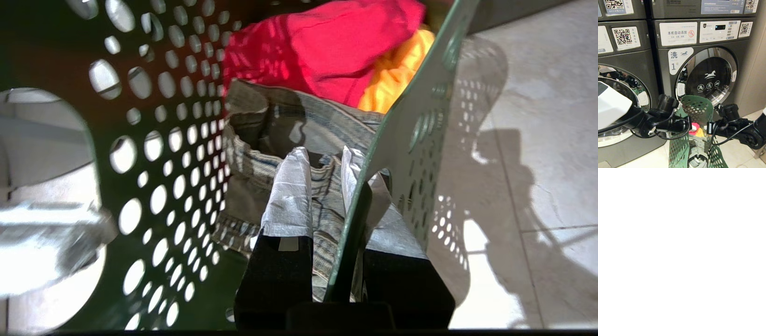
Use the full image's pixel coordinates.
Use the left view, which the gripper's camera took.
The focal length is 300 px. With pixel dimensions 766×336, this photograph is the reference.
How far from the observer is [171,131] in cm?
18.7

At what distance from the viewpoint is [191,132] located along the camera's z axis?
208 millimetres

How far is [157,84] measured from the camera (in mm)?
177

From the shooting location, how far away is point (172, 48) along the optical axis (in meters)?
0.189
